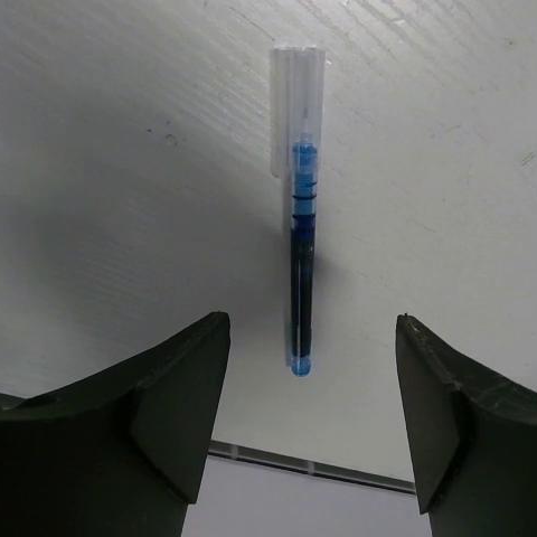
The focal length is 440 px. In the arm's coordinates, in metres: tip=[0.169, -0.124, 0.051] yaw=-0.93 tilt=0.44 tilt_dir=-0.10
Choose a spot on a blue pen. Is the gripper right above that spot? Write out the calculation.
Blue pen: at (295, 67)
Going straight down, the gripper lands at: (286, 266)
Gap right in the image ≈ 0.008 m
Gap up in the image ≈ 0.074 m
Image right, in the arm's axes = (cos(yaw), sin(yaw)) = (cos(-0.93), sin(-0.93)) = (0.598, -0.802)
Image up, in the arm's axes = (-sin(yaw), cos(yaw)) = (0.802, 0.598)
Move = gap right · image right + gap up · image up = 0.008 · (0.598, -0.802) + 0.074 · (0.802, 0.598) = (0.064, 0.038) m
Target = tip + move = (0.169, -0.124) + (0.064, 0.038) = (0.233, -0.086) m
Distance to move = √(0.064² + 0.038²) = 0.074 m
Lined up (within 0.02 m)? 0.074 ≥ 0.02, so no
